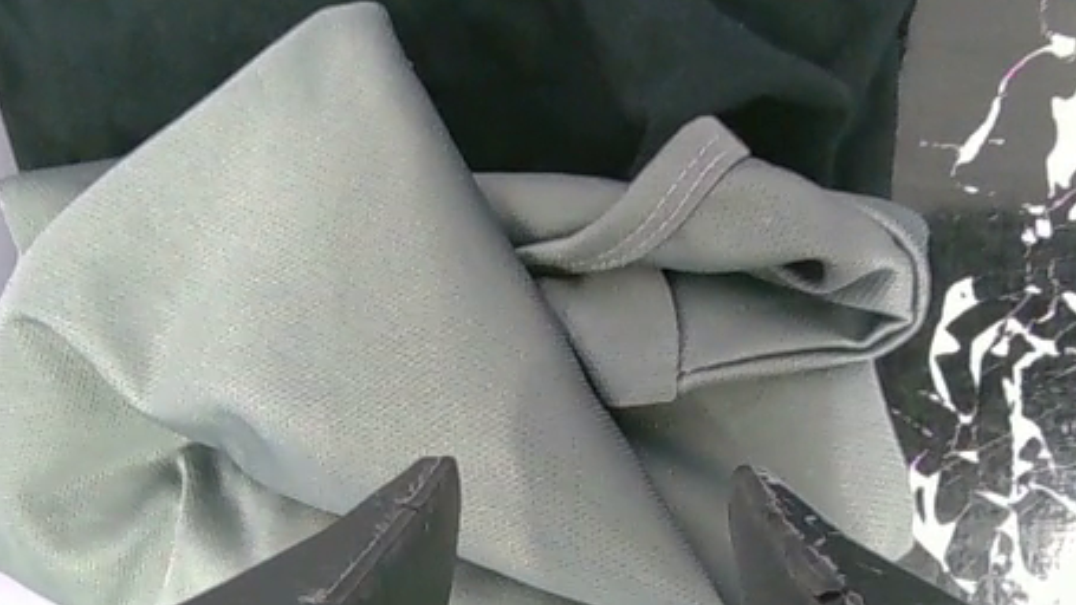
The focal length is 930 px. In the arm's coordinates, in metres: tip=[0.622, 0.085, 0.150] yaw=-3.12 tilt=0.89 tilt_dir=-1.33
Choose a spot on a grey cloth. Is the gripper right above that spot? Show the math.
Grey cloth: at (277, 308)
Going straight down, the gripper lands at: (632, 471)
Gap right in the image: about -0.077 m
Gap up in the image: about 0.032 m
Image right, in the arm's axes = (cos(yaw), sin(yaw)) = (cos(-3.12), sin(-3.12)) = (-1.000, -0.022)
Image up, in the arm's axes = (-sin(yaw), cos(yaw)) = (0.022, -1.000)
Move = gap right * image right + gap up * image up = -0.077 * (-1.000, -0.022) + 0.032 * (0.022, -1.000) = (0.078, -0.030) m
Target = tip + move = (0.622, 0.085) + (0.078, -0.030) = (0.700, 0.055) m
Length of the move = sqrt(0.078^2 + (-0.030)^2) = 0.084 m
Lined up (within 0.02 m)? 0.084 >= 0.02, so no
